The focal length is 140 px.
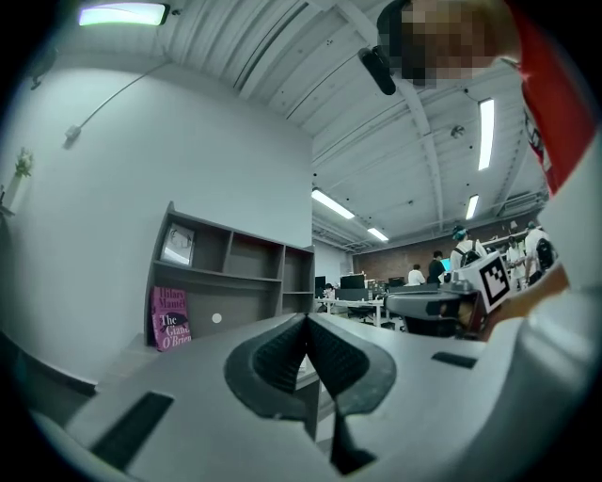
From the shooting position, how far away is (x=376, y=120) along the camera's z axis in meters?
1.331

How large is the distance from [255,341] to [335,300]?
3.118 m

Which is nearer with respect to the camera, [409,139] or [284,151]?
[284,151]

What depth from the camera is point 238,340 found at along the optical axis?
0.068 meters

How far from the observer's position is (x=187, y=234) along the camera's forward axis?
57.9 cm

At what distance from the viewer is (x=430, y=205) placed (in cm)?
272.5

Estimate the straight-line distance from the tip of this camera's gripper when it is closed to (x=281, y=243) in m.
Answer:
0.726

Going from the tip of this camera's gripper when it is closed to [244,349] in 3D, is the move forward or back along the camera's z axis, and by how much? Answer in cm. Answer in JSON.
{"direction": "back", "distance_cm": 5.1}

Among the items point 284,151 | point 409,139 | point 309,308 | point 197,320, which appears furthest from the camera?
point 409,139

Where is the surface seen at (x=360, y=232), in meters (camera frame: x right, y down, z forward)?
(1.819, -0.301, 4.215)

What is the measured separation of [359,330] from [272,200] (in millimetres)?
1058

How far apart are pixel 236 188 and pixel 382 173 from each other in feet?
7.931

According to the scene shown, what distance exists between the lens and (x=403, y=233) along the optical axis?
421.9 centimetres

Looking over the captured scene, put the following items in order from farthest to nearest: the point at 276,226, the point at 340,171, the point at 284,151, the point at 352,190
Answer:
the point at 352,190 > the point at 340,171 > the point at 284,151 > the point at 276,226

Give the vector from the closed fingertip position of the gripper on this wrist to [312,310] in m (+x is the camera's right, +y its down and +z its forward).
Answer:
(0.060, 0.398, 0.766)

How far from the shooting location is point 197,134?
27.90 inches

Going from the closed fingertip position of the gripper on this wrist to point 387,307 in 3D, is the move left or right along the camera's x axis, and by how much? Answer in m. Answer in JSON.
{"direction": "right", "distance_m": 0.109}

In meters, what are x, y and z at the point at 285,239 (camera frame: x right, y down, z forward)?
(-0.124, -0.015, 1.034)

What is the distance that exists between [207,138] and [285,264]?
1.064 metres

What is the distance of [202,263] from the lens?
0.624 m

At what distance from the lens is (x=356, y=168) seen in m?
2.126

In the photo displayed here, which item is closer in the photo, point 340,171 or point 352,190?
point 340,171

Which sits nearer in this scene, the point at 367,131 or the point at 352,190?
the point at 367,131

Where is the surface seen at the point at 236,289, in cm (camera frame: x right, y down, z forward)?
(-36.1, 26.3, 71.4)

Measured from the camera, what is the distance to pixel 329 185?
2.583 metres

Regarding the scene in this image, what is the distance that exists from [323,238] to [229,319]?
377.1 centimetres

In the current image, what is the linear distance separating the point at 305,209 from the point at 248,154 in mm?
655
